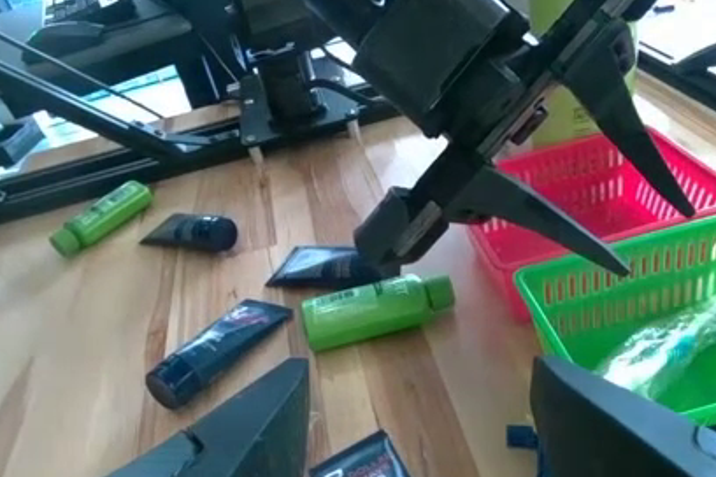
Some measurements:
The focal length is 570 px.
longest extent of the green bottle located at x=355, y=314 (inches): 4
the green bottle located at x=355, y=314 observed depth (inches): 14
